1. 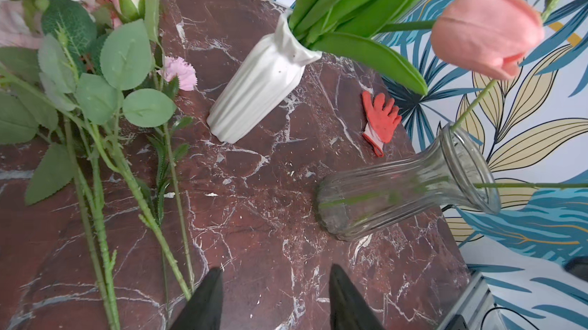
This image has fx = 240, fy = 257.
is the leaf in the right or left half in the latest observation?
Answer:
left
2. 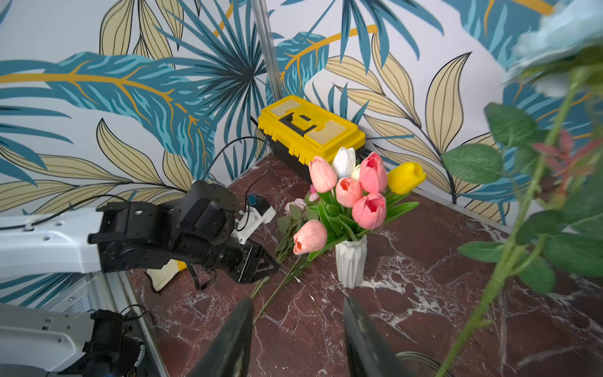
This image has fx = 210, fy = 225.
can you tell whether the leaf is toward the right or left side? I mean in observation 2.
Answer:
right
